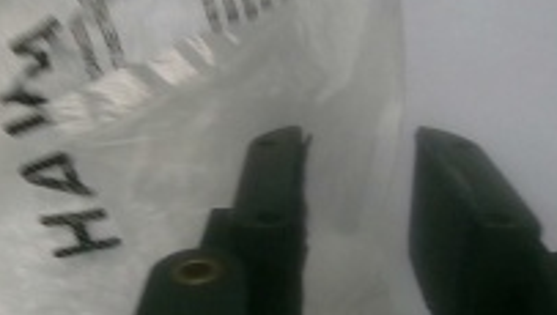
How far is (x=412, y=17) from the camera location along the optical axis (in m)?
0.173

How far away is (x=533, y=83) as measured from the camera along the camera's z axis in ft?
0.528

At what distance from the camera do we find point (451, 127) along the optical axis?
6.11 inches

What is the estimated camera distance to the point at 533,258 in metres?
0.073

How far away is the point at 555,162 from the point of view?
0.152 metres

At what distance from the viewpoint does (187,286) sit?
70mm

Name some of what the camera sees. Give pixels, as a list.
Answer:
- bag (4, 108)
